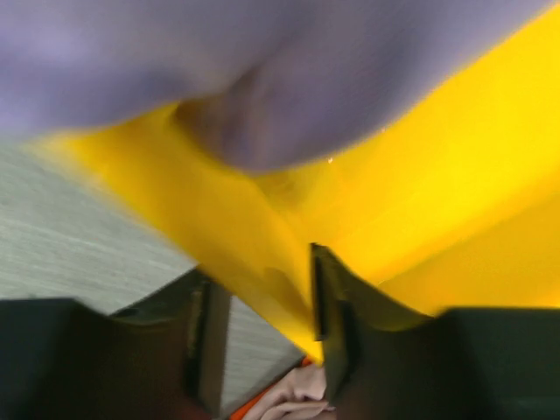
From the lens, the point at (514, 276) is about 7.1 in away.
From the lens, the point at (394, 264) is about 8.4 in away.
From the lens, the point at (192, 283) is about 3.7 in away.
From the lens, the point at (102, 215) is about 5.9 in away.
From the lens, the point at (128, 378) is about 2.1 in away.
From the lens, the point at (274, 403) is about 10.6 in away.
